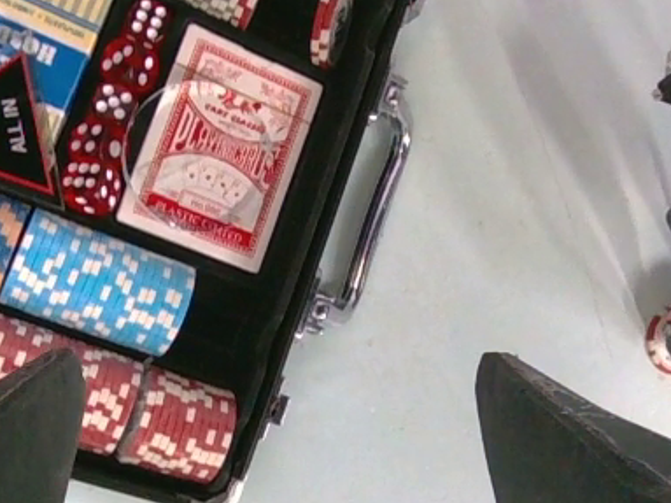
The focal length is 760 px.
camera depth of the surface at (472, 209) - 40 cm
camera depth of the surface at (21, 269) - 27 cm
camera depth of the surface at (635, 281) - 44 cm
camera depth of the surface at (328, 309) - 34 cm
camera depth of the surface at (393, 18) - 35 cm
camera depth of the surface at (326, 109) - 34 cm
